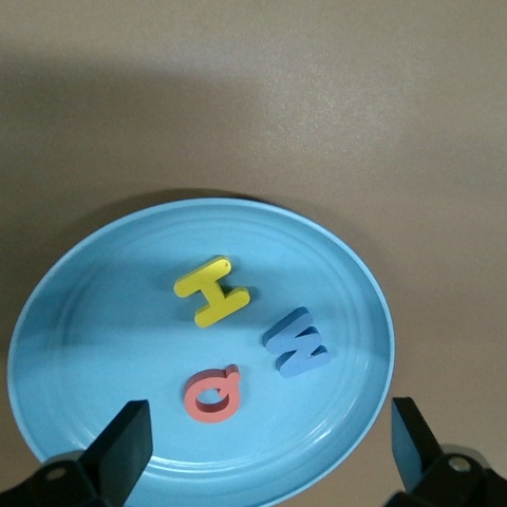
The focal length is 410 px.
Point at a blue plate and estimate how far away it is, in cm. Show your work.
Pixel: (105, 337)
Endpoints: (10, 352), (393, 352)
Span in pixels = 393 - 10 = 383 px
Actual span ~ 19.2 cm
Depth = focal length * actual span / span in pixels = 410 * 19.2 / 383 = 20.6 cm
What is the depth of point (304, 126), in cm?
20.8
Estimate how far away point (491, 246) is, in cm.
25.6
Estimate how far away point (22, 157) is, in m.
0.185
